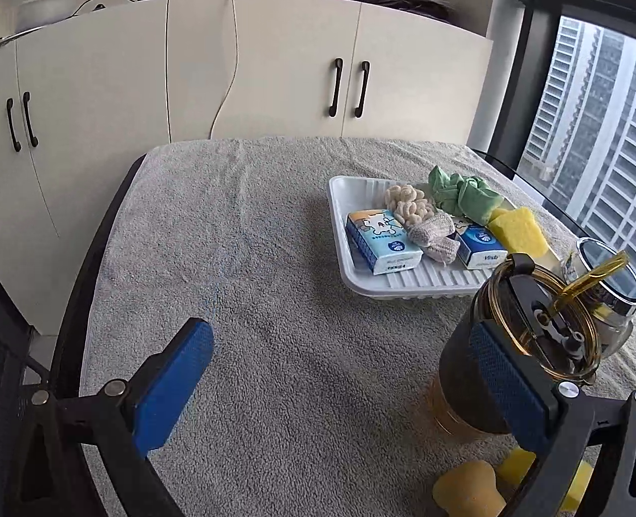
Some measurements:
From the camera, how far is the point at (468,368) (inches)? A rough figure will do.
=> 6 in
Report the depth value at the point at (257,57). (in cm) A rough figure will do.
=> 51 cm
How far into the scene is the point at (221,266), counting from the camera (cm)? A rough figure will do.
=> 29 cm
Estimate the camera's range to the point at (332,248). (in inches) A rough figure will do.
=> 13 in
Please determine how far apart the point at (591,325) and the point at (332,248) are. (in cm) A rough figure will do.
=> 25 cm
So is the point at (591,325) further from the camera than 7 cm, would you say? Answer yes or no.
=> yes
